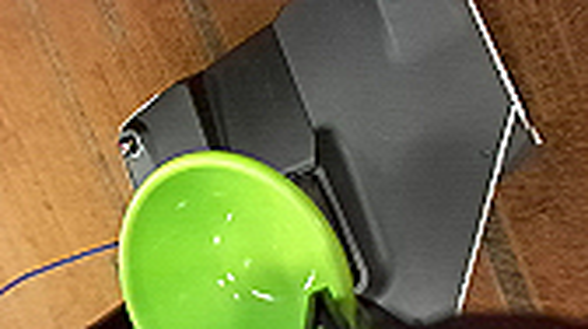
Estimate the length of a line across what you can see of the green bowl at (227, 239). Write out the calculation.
Actual size ≈ 9.3 cm
Endpoints: (120, 239), (337, 239)
Size in the image = 337 − 120 = 217 px
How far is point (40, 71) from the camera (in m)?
1.153
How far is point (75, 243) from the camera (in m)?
1.340
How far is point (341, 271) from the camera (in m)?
0.132
